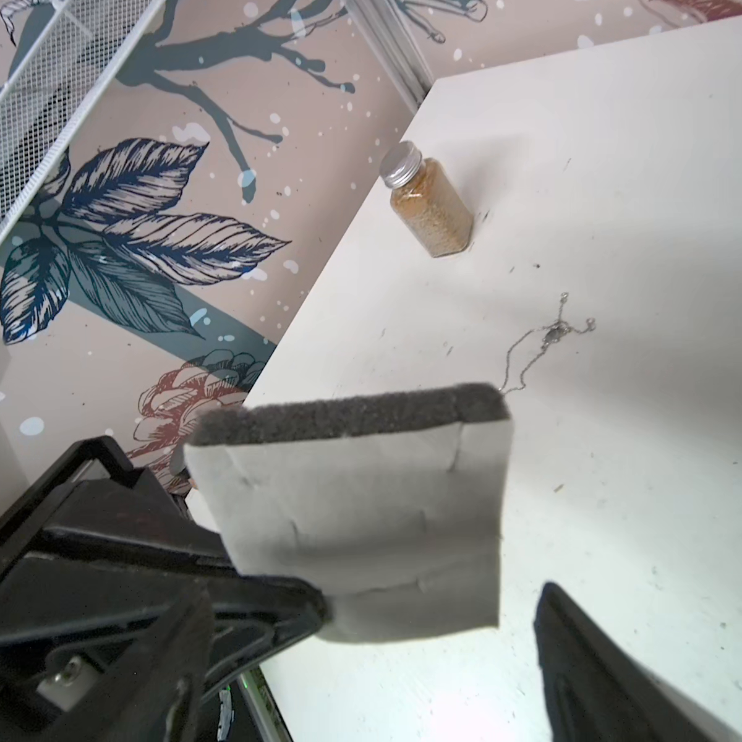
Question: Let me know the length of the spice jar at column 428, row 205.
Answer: 119 millimetres.

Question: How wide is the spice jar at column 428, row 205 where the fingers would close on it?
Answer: 60 millimetres.

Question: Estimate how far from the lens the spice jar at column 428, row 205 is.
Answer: 410 millimetres.

